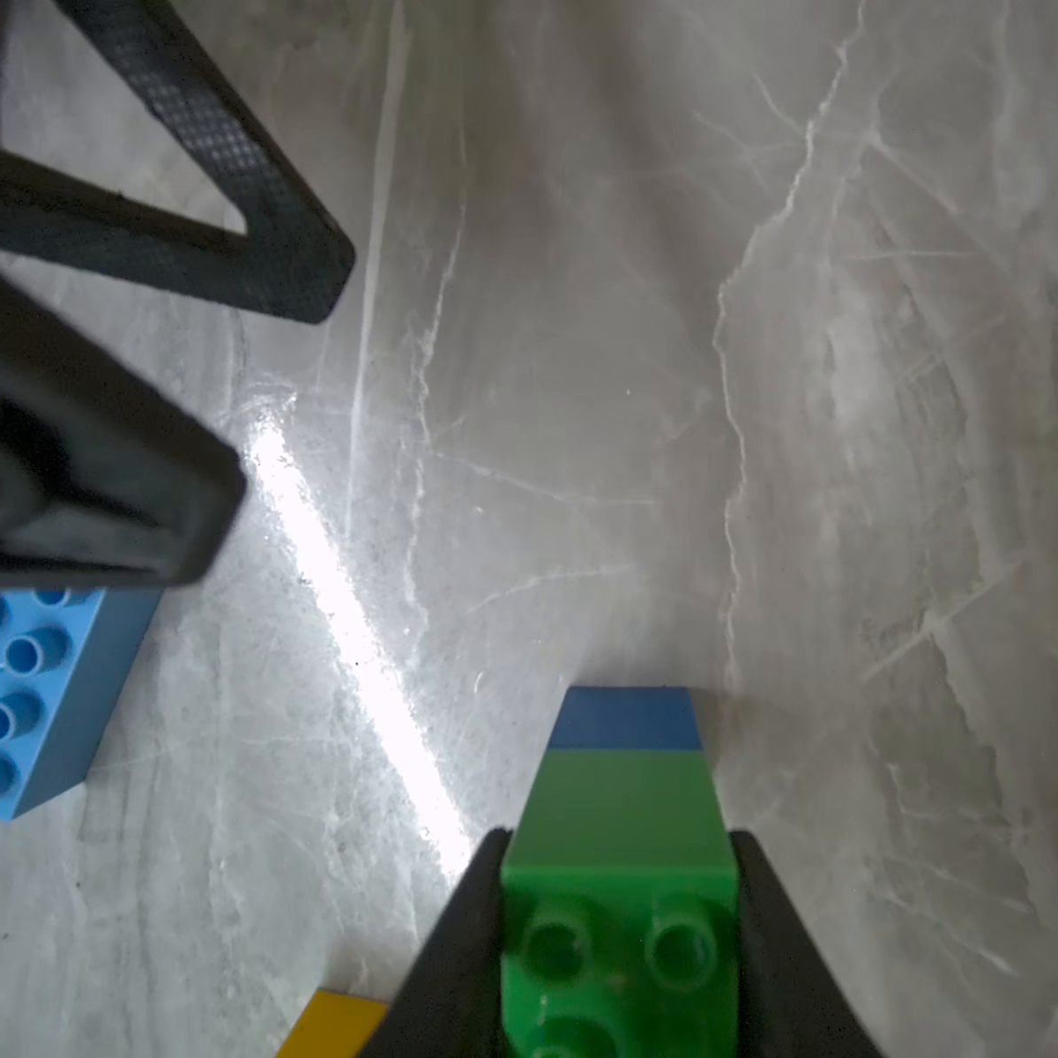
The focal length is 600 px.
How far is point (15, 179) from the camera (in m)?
0.088
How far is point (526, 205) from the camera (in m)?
0.149
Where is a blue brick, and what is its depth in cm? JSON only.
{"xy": [19, 681], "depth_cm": 13.9}
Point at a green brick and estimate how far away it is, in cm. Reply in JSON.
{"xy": [619, 979], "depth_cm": 7.7}
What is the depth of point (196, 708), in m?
0.157
